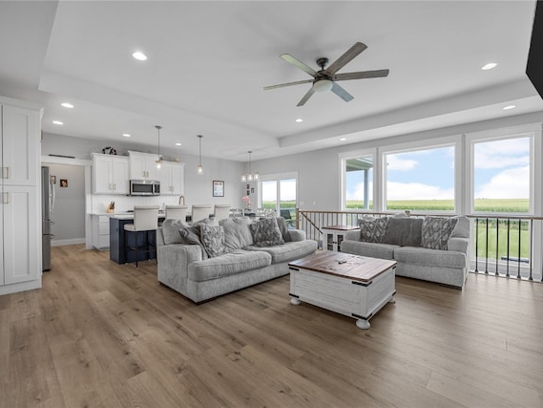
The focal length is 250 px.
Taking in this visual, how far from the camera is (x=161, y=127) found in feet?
17.0

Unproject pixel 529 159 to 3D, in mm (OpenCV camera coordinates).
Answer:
(4502, -783, 4298)

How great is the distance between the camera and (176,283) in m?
3.12

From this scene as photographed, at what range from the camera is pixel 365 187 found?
253 inches

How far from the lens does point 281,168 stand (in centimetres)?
833

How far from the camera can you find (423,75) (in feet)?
11.1

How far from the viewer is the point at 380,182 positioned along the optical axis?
5.99 m

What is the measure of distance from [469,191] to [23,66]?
7063 mm

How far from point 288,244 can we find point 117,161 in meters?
5.07

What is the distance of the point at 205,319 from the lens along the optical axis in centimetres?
246

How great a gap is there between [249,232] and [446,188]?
424 cm

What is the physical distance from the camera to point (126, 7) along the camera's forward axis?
2.20m

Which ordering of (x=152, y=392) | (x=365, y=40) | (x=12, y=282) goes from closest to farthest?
(x=152, y=392) < (x=365, y=40) < (x=12, y=282)

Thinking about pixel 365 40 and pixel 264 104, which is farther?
pixel 264 104

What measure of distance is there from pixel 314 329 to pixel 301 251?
178 cm

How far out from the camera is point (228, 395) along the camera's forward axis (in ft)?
4.94

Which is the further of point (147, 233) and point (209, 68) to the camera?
point (147, 233)

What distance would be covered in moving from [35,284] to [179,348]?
2.78 m

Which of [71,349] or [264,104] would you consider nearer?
[71,349]

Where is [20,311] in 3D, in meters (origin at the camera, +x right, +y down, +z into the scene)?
(-2.69, 1.14, 2.67)

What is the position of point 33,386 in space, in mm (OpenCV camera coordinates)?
(-1511, 1160, 1588)

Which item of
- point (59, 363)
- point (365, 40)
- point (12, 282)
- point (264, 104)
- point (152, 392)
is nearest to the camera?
point (152, 392)

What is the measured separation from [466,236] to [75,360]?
4.73 metres
